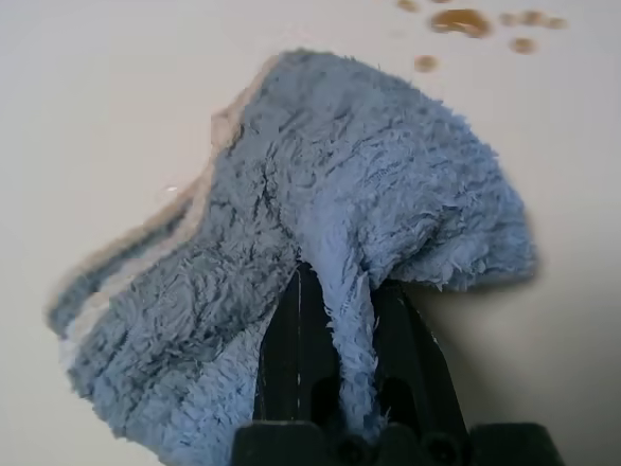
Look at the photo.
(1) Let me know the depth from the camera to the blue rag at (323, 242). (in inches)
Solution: approx. 4.2 in
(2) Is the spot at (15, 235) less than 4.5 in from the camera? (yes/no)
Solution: no
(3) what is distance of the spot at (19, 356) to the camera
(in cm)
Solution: approx. 17.2 cm
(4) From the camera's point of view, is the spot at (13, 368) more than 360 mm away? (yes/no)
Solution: no
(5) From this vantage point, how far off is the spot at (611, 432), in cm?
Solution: approx. 11.1 cm
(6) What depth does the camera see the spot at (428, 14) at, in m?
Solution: approx. 0.173 m
